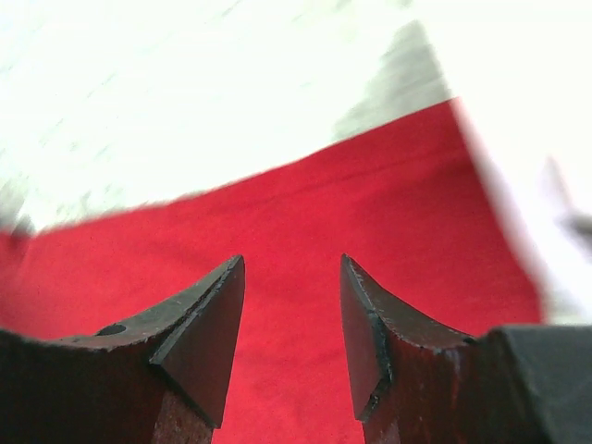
Operator: How far apart, point to point, are pixel [107, 102] and pixel [475, 149]?
(1) 1121 millimetres
(2) 117 millimetres
(3) 249 millimetres
(4) 528 millimetres
Robot: (3) 249 millimetres
Operator: How far apart, point to point, are pixel [233, 302] and pixel [243, 281]?
(1) 22 millimetres
(2) 34 millimetres
Robot: (1) 22 millimetres
Operator: How far apart, point to point, are pixel [276, 303] and pixel [264, 168]?
(1) 92 millimetres
(2) 183 millimetres
Robot: (1) 92 millimetres
Operator: Compute the depth of pixel [311, 224] in camera coordinates.
(1) 498 millimetres
(2) 151 millimetres
(3) 335 millimetres
(4) 225 millimetres
Robot: (4) 225 millimetres
Operator: Does pixel [233, 302] appear closer to the camera than pixel [276, 303] in this picture?
(1) Yes
(2) No
Robot: (1) Yes
Operator: What is the distance between the camera and pixel [475, 149]?
(1) 90 millimetres
(2) 128 millimetres
(3) 182 millimetres
Robot: (3) 182 millimetres
